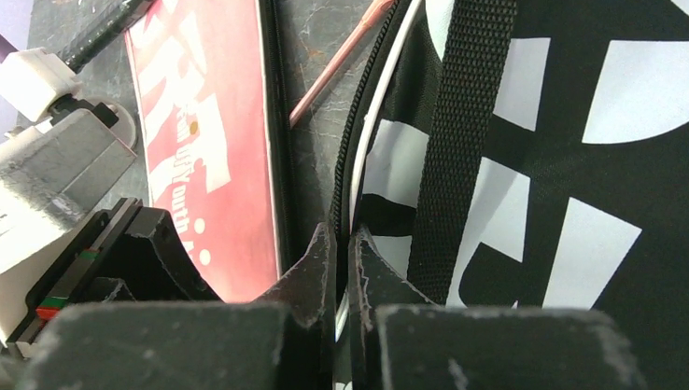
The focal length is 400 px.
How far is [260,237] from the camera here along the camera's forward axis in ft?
0.925

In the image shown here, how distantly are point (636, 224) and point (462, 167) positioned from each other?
0.090 meters

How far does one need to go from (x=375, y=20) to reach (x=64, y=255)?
207 millimetres

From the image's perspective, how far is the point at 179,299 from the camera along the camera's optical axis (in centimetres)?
19.1

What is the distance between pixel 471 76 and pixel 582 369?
133 millimetres

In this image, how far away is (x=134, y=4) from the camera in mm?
391

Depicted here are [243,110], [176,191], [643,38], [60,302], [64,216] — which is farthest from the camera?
[176,191]

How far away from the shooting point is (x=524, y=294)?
8.00 inches

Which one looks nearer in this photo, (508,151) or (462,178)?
(462,178)

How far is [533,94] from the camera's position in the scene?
0.624 ft

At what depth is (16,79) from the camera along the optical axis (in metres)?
0.136

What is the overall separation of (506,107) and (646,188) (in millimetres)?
70

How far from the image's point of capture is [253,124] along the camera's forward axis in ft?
0.971

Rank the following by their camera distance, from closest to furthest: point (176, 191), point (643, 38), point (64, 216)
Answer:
point (64, 216) < point (643, 38) < point (176, 191)

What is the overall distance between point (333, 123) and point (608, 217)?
0.561ft

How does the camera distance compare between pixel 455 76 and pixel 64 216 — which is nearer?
pixel 64 216

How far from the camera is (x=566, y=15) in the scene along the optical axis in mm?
180

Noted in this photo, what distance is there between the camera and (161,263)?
17.9cm

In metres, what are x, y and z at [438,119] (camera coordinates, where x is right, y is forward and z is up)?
(0.036, 0.154, 0.029)

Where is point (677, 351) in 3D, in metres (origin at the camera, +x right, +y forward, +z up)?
(0.143, 0.171, -0.067)

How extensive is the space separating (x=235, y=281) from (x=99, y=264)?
141 millimetres

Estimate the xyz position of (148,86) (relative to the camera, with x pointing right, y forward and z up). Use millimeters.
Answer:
(-192, 394, 107)

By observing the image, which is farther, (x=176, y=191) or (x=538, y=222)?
(x=176, y=191)
